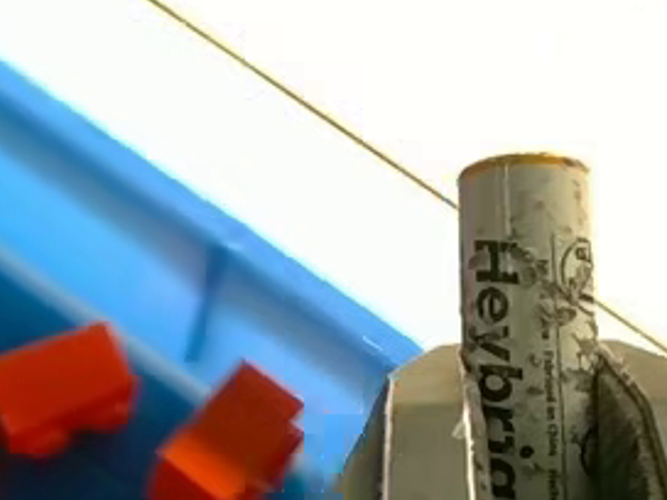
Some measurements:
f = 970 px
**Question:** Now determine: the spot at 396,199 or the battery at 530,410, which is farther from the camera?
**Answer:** The spot at 396,199.

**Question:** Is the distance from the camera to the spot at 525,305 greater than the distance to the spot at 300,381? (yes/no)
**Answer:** No.

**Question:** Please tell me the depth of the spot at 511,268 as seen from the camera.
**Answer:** 8.9 centimeters.

